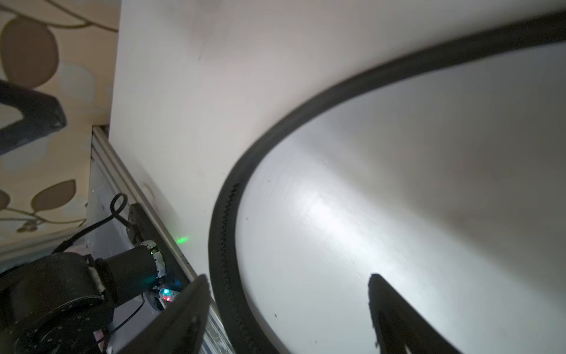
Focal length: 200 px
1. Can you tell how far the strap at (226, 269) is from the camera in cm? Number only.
22.2
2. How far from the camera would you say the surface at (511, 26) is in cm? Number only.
9.7
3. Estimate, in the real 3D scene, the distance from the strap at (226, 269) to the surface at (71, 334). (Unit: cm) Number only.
17.4
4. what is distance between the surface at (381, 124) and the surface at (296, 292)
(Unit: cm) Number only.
15.1
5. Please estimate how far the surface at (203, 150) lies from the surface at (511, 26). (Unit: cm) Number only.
24.2
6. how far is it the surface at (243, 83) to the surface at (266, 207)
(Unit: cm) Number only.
11.0
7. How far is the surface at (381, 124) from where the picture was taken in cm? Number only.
13.1
